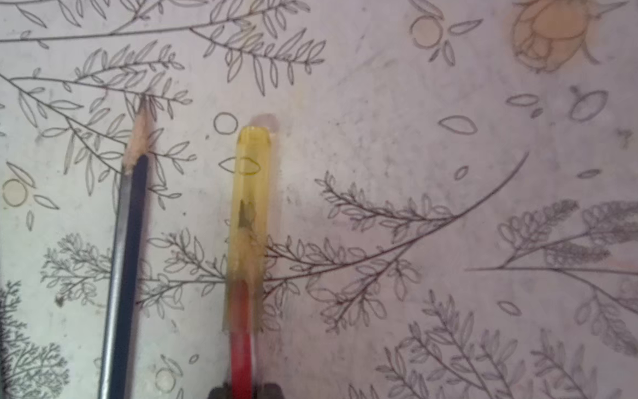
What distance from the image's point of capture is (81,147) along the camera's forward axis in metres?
0.091

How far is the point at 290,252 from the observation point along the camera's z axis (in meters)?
0.098

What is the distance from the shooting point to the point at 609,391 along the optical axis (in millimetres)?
109

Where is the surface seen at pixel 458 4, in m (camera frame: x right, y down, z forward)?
(0.034, -0.047, 0.104)

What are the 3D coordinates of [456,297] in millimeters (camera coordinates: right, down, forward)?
(34, 23, 103)

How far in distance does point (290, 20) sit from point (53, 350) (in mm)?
106

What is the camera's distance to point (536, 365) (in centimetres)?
10.6

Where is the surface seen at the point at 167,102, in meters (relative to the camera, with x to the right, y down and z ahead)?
(-0.041, -0.024, 0.094)

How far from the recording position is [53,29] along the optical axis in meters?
0.089

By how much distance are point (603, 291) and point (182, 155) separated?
112 millimetres

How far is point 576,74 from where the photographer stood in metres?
0.108

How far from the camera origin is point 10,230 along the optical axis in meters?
0.088

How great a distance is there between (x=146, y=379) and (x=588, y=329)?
0.115 m

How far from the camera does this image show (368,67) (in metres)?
0.101

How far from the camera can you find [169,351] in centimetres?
9.4

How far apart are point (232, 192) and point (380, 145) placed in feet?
0.132

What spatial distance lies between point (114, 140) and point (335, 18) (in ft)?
0.218

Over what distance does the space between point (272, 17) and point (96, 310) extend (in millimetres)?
88
